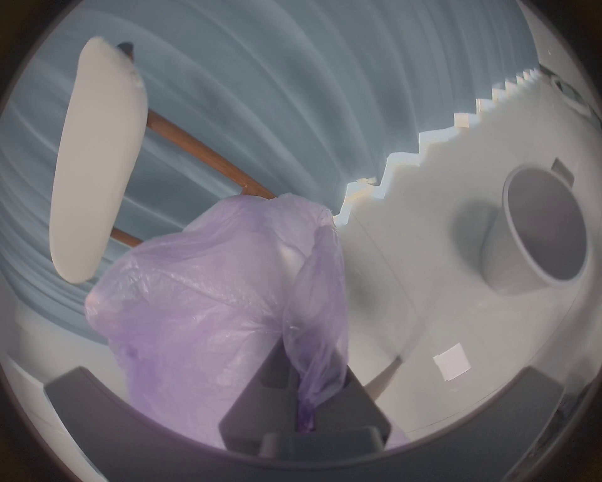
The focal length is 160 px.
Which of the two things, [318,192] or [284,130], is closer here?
[284,130]

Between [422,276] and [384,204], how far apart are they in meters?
0.28

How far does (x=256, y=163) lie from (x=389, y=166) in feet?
1.71

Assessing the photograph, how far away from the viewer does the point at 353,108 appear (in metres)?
0.33

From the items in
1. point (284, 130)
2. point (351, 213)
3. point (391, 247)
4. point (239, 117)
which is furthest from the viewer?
point (351, 213)

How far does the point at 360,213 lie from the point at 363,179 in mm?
130

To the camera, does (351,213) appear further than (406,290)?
Yes

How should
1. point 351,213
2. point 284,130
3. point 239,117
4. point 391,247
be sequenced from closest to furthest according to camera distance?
point 239,117 → point 284,130 → point 391,247 → point 351,213

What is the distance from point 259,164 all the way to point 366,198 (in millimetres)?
411

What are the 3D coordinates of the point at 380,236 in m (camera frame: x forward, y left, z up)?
(0.503, -0.263, 0.019)

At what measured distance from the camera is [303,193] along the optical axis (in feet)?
1.78

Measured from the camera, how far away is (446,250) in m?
0.36

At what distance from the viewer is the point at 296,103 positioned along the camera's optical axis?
1.211ft

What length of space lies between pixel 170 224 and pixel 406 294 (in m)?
0.73

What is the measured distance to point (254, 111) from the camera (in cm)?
29.4

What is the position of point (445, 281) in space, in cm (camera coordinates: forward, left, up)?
(33.8, -38.6, -10.3)

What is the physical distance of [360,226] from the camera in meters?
0.56

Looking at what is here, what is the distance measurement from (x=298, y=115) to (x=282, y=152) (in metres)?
0.14

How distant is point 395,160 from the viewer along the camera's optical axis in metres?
0.57

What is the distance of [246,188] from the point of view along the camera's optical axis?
11.95 inches

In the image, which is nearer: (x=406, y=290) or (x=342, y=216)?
(x=406, y=290)

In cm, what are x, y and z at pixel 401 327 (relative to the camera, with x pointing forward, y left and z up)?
(36.1, -27.0, -22.7)

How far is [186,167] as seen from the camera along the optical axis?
367 mm
